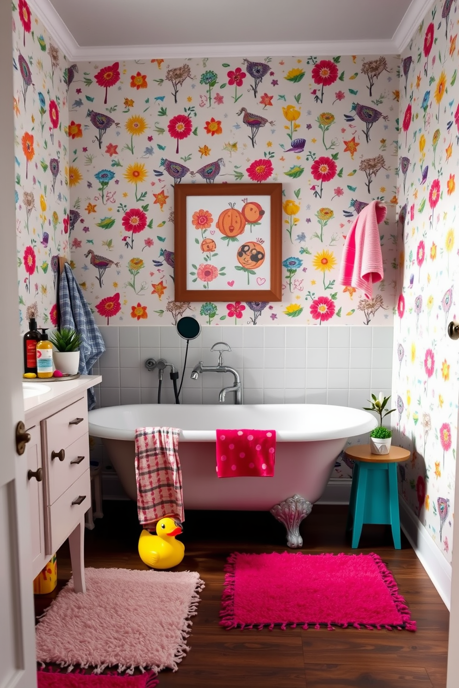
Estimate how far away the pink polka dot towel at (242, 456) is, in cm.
278.3
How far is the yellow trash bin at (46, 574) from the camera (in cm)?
247.7
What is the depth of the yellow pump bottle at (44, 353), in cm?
245.5
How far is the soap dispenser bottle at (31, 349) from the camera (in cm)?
253.9
